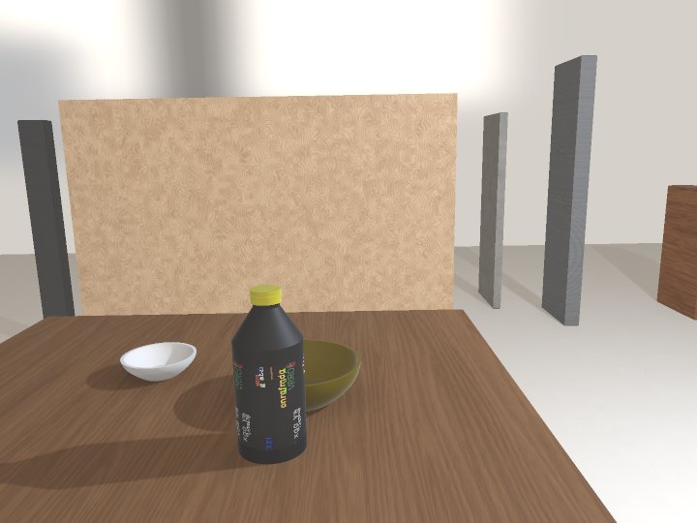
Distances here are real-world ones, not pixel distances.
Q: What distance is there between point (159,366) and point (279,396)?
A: 25.6 centimeters
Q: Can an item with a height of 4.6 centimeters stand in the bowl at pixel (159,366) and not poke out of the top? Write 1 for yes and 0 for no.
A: 0
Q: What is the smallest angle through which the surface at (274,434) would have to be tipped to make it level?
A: 90 degrees
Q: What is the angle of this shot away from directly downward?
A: 78 degrees
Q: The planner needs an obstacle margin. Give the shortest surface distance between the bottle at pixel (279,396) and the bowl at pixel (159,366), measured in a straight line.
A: 17.7 centimeters
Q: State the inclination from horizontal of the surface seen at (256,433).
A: 90 degrees
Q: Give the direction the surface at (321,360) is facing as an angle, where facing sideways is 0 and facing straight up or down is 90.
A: 36 degrees
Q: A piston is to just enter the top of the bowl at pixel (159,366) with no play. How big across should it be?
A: 8.9 centimeters
